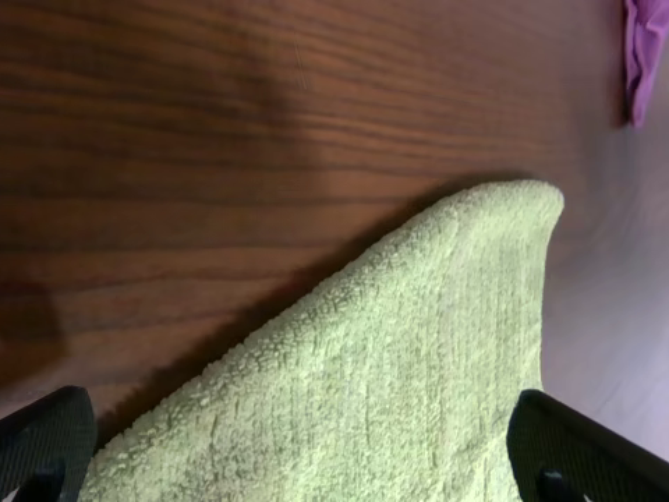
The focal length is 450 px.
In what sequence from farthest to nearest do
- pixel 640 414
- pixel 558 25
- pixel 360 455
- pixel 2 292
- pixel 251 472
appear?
pixel 640 414, pixel 558 25, pixel 360 455, pixel 251 472, pixel 2 292

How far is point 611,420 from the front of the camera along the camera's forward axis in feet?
1.660

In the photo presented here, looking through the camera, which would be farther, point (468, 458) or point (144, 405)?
point (468, 458)

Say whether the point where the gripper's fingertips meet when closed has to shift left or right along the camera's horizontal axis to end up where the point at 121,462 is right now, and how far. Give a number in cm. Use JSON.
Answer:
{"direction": "left", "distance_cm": 4.6}

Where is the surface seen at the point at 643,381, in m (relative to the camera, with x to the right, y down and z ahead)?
(0.395, 0.168, 0.612)

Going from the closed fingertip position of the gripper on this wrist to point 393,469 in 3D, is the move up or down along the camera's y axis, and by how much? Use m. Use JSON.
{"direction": "down", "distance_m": 0.062}

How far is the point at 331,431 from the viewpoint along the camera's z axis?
16.7cm

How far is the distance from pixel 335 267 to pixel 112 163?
88 millimetres

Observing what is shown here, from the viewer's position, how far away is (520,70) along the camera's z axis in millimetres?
277

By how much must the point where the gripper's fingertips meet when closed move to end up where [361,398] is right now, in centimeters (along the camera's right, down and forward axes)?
(1.9, 2.4, 8.5)

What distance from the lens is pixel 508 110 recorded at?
0.269 meters

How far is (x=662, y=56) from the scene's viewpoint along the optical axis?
1.782 feet

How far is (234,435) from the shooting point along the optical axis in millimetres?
135

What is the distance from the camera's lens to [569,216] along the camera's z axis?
358 millimetres

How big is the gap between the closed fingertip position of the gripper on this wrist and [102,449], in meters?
0.056

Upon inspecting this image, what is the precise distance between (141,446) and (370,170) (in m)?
0.125

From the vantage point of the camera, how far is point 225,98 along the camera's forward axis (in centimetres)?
13.2

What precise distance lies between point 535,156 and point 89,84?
0.899 feet

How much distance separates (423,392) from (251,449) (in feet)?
0.327

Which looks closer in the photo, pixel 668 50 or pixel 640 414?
pixel 668 50

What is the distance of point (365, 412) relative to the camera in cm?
18.2

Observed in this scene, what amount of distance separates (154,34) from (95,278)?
6.5 centimetres

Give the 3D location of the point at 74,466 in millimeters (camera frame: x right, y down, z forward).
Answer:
(-52, 43, 85)

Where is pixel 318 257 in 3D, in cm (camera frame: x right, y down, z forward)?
(-0.6, 0.2, 16.5)

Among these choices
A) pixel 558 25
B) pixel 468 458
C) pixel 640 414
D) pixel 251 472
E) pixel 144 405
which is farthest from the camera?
pixel 640 414

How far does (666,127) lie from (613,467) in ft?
2.205
